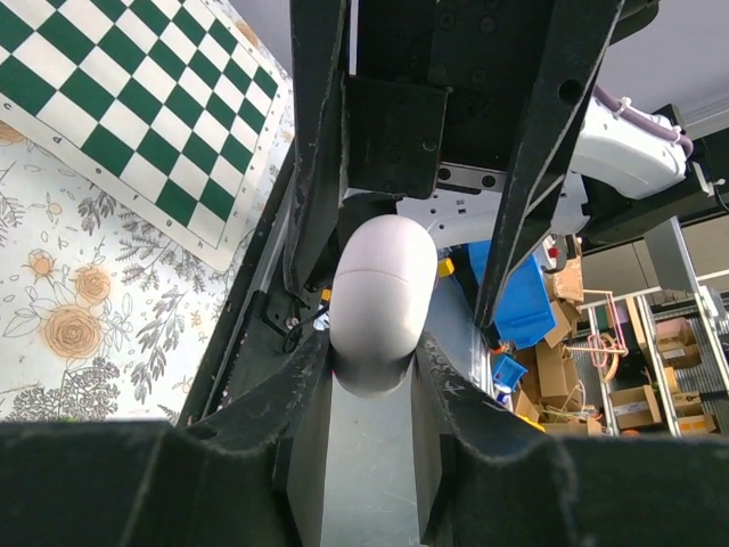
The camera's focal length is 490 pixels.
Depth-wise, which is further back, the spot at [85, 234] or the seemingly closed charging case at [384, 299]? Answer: the spot at [85, 234]
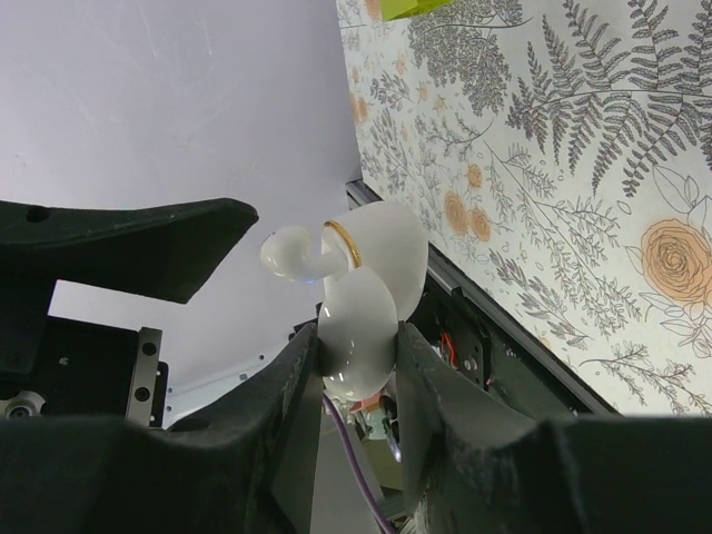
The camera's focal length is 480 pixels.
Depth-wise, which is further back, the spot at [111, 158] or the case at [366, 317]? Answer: the spot at [111, 158]
